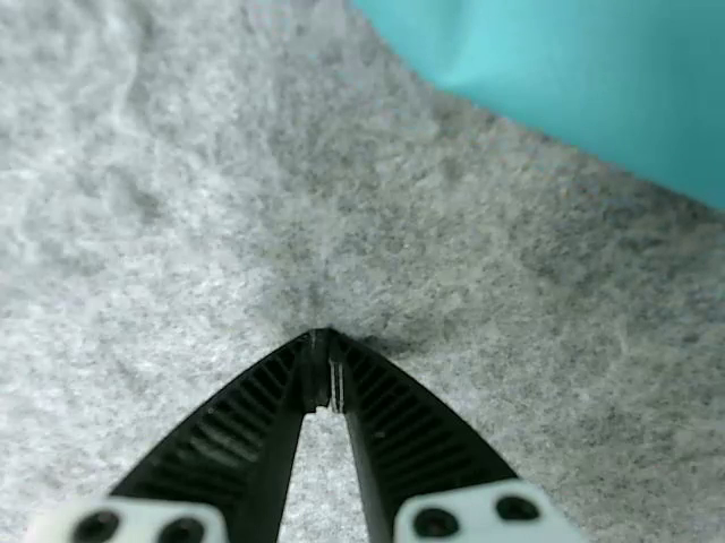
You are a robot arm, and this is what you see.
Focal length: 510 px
The distance from the camera to the spot at (108, 155) is 11.2 centimetres.
From the lens, the spot at (170, 153) is about 11.2 centimetres away.
The spot at (320, 410) sits 14.8 centimetres from the camera.
Along the optical axis, the spot at (237, 180) lies beyond the spot at (177, 432) by 2.3 centimetres.
Given the spot at (130, 80) and the spot at (648, 454), the farther one from the lens is the spot at (648, 454).
